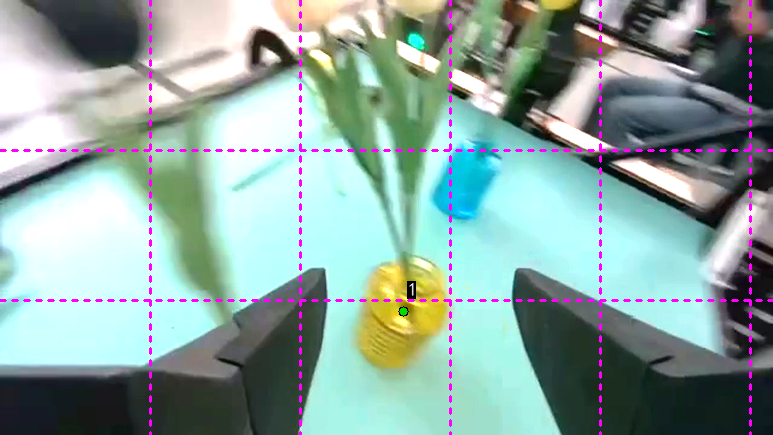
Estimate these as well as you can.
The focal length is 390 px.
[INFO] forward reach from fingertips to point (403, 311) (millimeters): 169
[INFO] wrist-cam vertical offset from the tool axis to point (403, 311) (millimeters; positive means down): 116
